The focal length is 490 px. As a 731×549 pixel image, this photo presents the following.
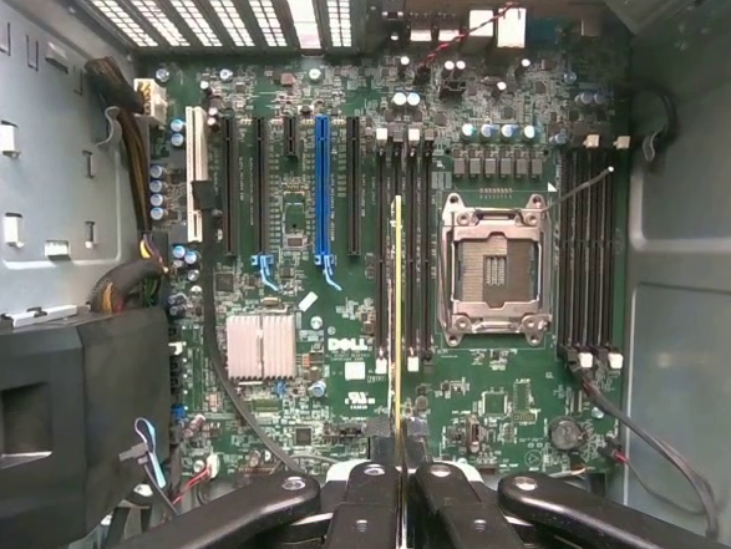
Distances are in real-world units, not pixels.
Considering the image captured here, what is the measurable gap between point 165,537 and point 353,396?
0.26 metres

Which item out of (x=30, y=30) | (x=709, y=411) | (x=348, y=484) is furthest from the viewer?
(x=709, y=411)

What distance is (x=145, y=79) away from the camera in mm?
325

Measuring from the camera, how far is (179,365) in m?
0.33

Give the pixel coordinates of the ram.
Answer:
(397, 313)

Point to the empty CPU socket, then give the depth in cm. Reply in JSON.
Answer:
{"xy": [495, 257], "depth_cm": 33.0}

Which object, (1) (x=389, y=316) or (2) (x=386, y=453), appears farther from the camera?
(1) (x=389, y=316)

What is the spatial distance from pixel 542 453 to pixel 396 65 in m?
0.28

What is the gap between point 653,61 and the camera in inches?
11.95

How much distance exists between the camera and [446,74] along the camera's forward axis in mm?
320

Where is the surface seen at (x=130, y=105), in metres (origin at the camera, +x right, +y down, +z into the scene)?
(-0.131, -0.095, 0.275)

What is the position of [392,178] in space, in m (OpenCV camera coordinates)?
(0.018, -0.063, 0.326)

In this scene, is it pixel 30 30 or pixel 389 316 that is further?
pixel 389 316

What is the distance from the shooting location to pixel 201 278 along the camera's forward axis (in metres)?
0.33

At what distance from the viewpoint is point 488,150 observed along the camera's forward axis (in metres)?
0.33

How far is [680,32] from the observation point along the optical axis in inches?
10.59

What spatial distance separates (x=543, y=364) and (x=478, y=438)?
0.07m

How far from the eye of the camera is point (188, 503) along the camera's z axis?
338mm

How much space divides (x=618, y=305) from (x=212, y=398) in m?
0.29
